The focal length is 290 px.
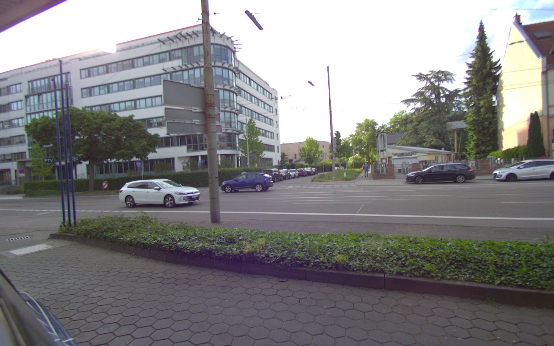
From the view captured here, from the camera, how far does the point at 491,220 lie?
8216mm

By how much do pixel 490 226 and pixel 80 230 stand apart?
415 inches

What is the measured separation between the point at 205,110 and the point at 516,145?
124 ft

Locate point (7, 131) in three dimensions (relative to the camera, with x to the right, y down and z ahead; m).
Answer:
(-50.07, -7.39, 54.31)

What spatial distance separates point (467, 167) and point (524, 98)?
15360 millimetres

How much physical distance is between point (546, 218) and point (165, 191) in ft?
50.4

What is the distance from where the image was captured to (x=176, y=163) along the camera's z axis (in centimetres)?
4263

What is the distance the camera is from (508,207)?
9778 millimetres

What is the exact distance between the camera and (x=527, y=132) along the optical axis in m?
29.7

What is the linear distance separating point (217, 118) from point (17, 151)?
207ft

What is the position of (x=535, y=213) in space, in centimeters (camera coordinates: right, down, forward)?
(799, 123, 876)

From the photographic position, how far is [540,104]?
88.5 ft

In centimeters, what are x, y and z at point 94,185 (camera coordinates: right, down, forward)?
(-2295, 168, 3710)

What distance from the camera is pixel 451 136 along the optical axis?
6543 cm

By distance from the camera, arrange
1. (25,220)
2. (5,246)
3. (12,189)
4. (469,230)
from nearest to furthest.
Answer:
(469,230) < (5,246) < (25,220) < (12,189)

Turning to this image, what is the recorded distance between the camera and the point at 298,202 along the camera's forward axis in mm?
14444

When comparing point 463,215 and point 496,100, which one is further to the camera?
point 496,100

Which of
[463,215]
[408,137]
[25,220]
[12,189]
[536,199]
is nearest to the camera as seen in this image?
[463,215]

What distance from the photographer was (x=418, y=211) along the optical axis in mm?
10142

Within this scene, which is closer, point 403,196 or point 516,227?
point 516,227

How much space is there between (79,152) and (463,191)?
33836 millimetres

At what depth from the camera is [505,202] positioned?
35.8 feet

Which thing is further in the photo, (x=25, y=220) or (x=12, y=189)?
(x=12, y=189)
